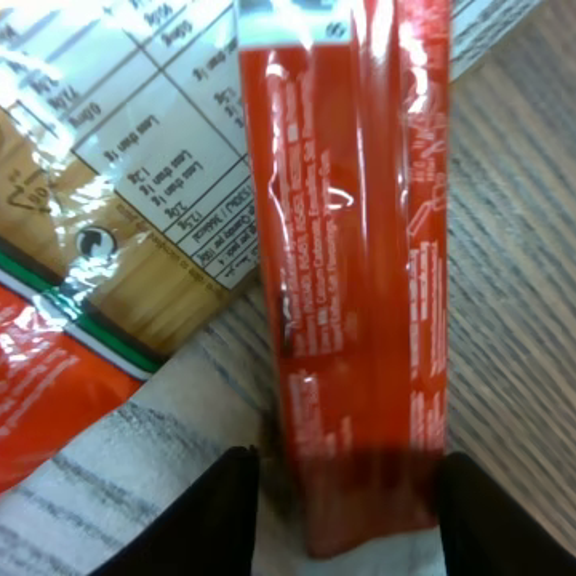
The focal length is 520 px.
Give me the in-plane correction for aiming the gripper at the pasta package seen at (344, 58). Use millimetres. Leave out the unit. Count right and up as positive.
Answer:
[-1, +70]
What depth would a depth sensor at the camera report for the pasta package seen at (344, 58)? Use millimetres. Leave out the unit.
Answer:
64
